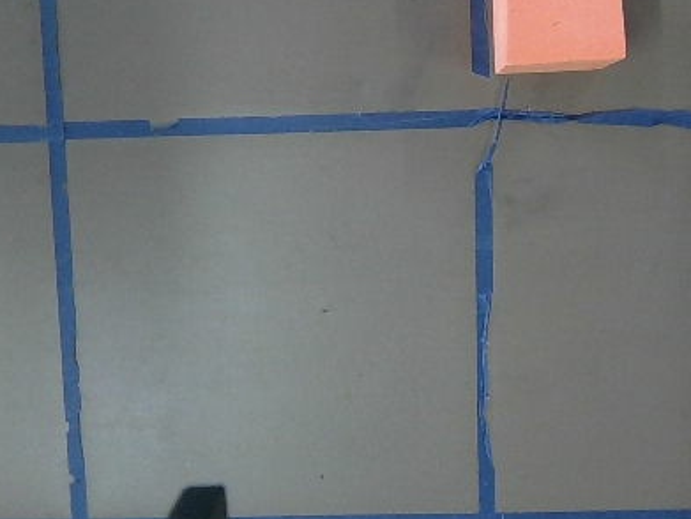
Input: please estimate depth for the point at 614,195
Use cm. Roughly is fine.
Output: Close to 46 centimetres.
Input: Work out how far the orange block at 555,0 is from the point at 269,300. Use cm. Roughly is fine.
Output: The distance is about 23 centimetres.
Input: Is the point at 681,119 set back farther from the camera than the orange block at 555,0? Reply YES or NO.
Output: YES
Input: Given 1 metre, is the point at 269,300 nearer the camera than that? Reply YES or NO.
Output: YES
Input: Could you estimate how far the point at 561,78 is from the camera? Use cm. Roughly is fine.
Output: Close to 45 centimetres.
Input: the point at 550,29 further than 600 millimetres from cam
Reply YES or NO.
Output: NO
